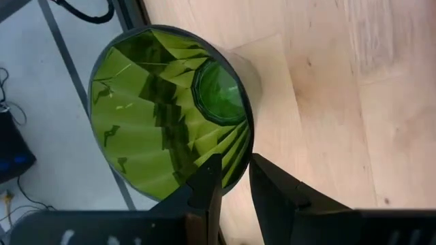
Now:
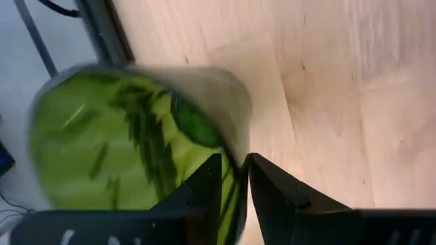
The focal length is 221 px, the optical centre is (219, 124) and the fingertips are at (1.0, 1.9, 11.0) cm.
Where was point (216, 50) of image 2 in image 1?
[234, 49]
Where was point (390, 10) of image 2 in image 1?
[384, 14]
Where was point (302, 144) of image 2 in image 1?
[308, 132]
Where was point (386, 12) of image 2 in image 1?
[381, 15]
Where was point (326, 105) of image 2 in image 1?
[329, 97]
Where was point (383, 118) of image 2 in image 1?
[380, 108]
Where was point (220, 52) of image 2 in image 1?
[237, 50]
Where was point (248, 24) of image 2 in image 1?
[262, 27]
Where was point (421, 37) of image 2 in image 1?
[411, 36]
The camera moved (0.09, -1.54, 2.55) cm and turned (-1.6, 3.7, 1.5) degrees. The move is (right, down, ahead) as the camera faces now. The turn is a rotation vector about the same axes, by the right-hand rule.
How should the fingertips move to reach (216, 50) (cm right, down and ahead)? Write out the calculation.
Match in image 1: (234, 49)
Lens distortion: small
Without the rotation = (234, 49) rotated by (1.6, -3.7, -1.5) degrees = (218, 42)
Shift in y = 42 - 50 = -8 px, too small to triangulate
Depth ~ 15.8 cm
Right of the camera = (x - centre x) * depth / focal length = (216 - 219) * 15.8 / 221 = -0.2 cm
Down from the camera = (y - centre y) * depth / focal length = (50 - 124) * 15.8 / 221 = -5.3 cm
From the fingertips = (right, down, depth) - fingertips = (-0.2, -5.3, 15.8) - (1.0, 1.9, 11.0) = (-1.2, -7.2, 4.8) cm
Would closing now pinch that exact spot? no
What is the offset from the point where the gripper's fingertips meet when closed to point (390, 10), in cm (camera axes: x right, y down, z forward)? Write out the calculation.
Match in image 1: (384, 14)
Lens distortion: small
Without the rotation = (384, 14) rotated by (1.6, -3.7, -1.5) degrees = (362, 7)
Shift in x = 362 - 390 = -28 px
Pixels from centre = 362 - 219 = 143 px
Depth = (focal length * move right - pixels from centre * move ahead) / shift = (221 * 0.09 - 143 * 2.55) / (-28) = (19.89 - 364.65) / (-28) = -344.76 / (-28) = 12.3 cm
Right of the camera = (x - centre x) * depth / focal length = (390 - 219) * 12.3 / 221 = 9.5 cm
Down from the camera = (y - centre y) * depth / focal length = (10 - 124) * 12.3 / 221 = -6.3 cm
From the fingertips = (right, down, depth) - fingertips = (9.5, -6.3, 12.3) - (1.0, 1.9, 11.0) = (8.5, -8.2, 1.3) cm
Would closing now pinch that exact spot? no
